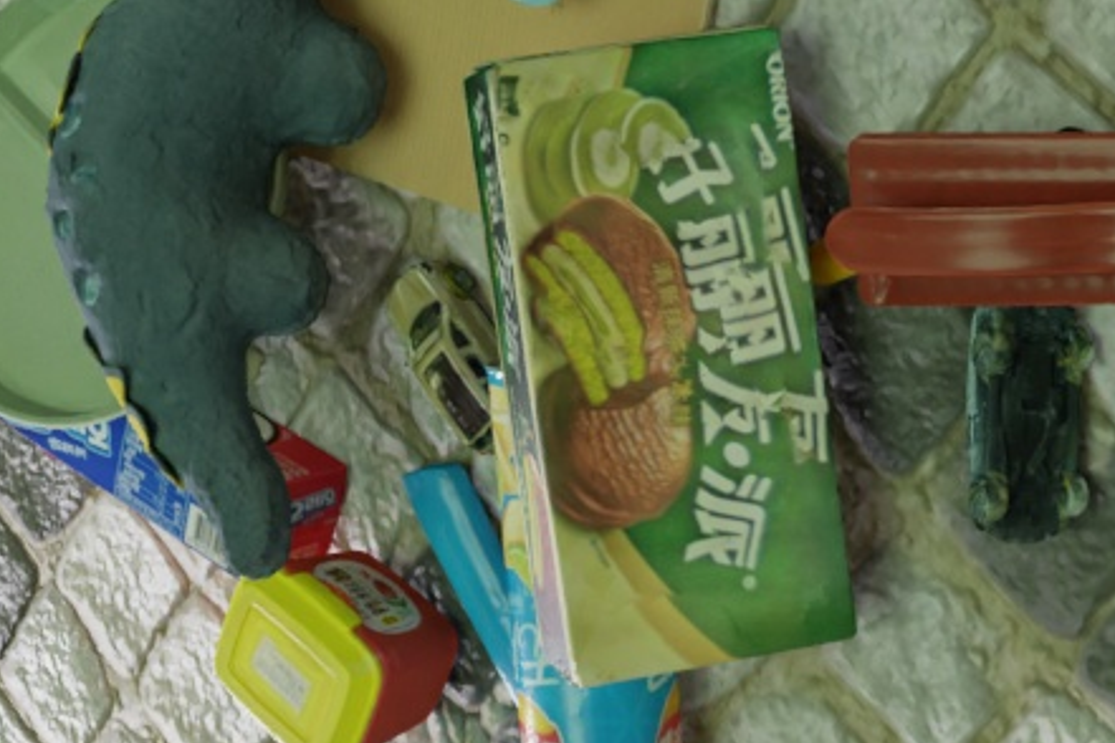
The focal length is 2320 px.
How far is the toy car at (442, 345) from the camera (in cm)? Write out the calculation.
Edge pixels: (421, 261), (484, 452)
Real size across the view ≈ 8.8 cm
Size in pixels = √((484 - 421)² + (452 - 261)²) = 201 px
Depth = focal length · real size / size in pixels = 2320 · 8.8 / 201 = 101.6 cm
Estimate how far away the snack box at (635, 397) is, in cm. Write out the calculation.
Edge pixels: (610, 46), (698, 669)
Real size across the view ≈ 24.1 cm
Size in pixels = √((698 - 610)² + (669 - 46)²) = 629 px
Depth = focal length · real size / size in pixels = 2320 · 24.1 / 629 = 88.9 cm
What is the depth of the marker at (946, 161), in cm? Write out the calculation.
Edge pixels: (827, 283), (1072, 128)
Real size across the view ≈ 10.8 cm
Size in pixels = √((1072 - 827)² + (283 - 128)²) = 290 px
Depth = focal length · real size / size in pixels = 2320 · 10.8 / 290 = 86.4 cm
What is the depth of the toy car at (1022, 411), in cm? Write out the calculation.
Edge pixels: (1030, 307), (1028, 543)
Real size across the view ≈ 8.5 cm
Size in pixels = √((1030 - 1028)² + (543 - 307)²) = 236 px
Depth = focal length · real size / size in pixels = 2320 · 8.5 / 236 = 83.6 cm
